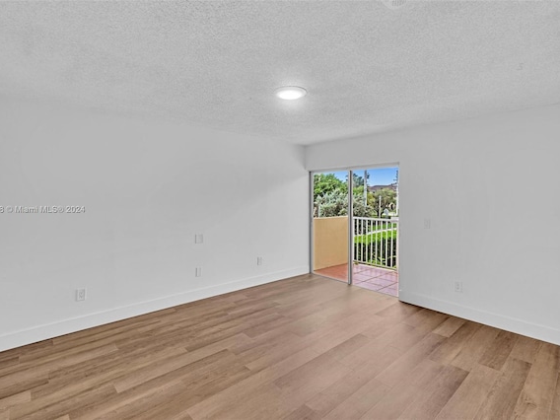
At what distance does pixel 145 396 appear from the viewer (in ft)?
7.05

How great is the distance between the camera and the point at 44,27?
5.60ft

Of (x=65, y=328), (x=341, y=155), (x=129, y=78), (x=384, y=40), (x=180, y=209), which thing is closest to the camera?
(x=384, y=40)

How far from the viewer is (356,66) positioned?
87.3 inches

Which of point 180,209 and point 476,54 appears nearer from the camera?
point 476,54

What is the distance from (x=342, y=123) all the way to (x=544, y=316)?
298cm

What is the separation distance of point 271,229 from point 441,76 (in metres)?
3.35

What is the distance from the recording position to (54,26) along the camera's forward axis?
5.56 ft

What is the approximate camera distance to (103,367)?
2522 mm

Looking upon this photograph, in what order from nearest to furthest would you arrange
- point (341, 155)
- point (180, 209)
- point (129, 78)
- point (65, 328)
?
point (129, 78), point (65, 328), point (180, 209), point (341, 155)

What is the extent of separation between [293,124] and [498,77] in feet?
7.18

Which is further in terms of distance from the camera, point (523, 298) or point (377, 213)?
point (377, 213)

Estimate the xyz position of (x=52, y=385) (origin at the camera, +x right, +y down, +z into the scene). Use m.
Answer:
(-1.74, 1.34, 2.28)

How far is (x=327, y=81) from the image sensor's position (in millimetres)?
2483

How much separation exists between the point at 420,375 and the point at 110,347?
2.78 meters

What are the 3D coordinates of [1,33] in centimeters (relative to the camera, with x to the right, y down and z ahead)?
(-167, -106, 177)

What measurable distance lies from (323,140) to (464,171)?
2.15 m

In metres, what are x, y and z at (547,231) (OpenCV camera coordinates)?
(2.70, 0.21, 3.09)

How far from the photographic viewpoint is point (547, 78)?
96.0 inches

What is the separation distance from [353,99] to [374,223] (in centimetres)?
291

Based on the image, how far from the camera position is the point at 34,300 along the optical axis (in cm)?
296

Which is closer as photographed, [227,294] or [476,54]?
[476,54]

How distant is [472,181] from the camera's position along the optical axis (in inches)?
141
